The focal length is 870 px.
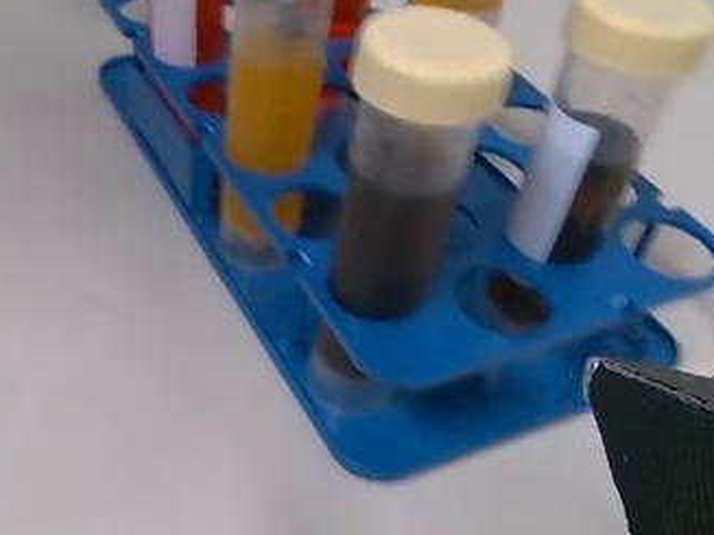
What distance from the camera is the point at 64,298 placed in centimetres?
27.9

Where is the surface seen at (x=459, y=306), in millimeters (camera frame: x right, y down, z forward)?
(28, 11, 249)

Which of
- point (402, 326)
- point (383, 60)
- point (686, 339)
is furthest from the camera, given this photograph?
point (686, 339)

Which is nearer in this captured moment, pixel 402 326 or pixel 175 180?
pixel 402 326

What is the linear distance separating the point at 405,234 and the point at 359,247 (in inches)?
0.51

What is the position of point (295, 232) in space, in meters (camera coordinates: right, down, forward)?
(-0.019, -0.011, 0.270)

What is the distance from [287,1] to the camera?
0.799 feet

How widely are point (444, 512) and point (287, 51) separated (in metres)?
0.138

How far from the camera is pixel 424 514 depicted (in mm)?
241

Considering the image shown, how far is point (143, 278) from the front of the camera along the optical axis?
292 mm

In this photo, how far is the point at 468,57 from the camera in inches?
7.91

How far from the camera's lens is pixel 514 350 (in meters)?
0.241

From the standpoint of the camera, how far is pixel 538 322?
255mm

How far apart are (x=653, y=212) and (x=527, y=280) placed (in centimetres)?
6.2

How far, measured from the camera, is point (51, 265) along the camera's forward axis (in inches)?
11.39

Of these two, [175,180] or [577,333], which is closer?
[577,333]

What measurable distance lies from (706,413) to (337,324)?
15.7 centimetres

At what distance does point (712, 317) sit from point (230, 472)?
0.183 meters

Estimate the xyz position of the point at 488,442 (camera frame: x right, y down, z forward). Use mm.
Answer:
(38, 52, 263)

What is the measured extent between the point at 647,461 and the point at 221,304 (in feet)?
0.692

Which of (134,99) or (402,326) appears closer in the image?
(402,326)

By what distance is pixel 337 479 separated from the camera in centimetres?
24.4

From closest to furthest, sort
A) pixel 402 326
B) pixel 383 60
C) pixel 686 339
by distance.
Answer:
pixel 383 60, pixel 402 326, pixel 686 339
